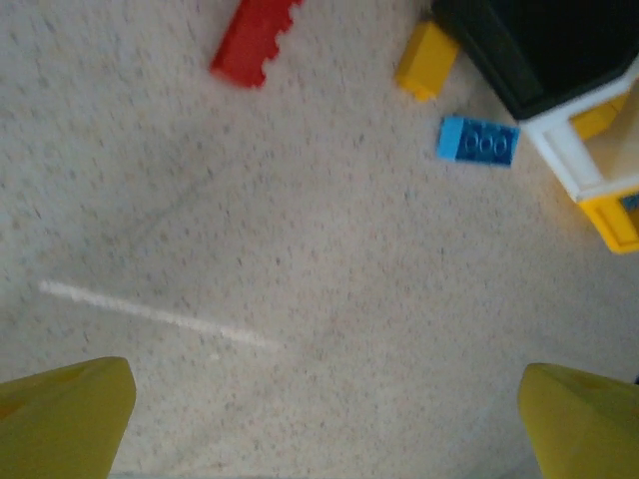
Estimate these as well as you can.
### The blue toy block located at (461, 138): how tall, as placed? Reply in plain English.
The blue toy block located at (461, 138) stands 2.4cm high.

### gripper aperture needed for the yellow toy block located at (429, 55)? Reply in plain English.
In reality, the yellow toy block located at (429, 55) is 3.3cm wide.

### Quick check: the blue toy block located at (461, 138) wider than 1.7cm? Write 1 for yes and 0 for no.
1

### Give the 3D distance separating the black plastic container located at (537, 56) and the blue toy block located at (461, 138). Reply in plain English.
distance from the black plastic container located at (537, 56) to the blue toy block located at (461, 138) is roughly 7.0cm

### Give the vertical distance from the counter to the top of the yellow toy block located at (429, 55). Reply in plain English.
The top of the yellow toy block located at (429, 55) is 1.6cm above the counter.

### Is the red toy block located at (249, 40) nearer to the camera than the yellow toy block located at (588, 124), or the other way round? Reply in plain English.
Between the red toy block located at (249, 40) and the yellow toy block located at (588, 124), the nearer to the camera turns out to be the red toy block.

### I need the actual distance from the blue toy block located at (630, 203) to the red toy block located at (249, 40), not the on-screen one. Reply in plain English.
The blue toy block located at (630, 203) and the red toy block located at (249, 40) sit about 43.5cm from each other.

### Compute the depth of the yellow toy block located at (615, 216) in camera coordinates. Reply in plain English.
The camera is separated from the yellow toy block located at (615, 216) by 37.6cm.

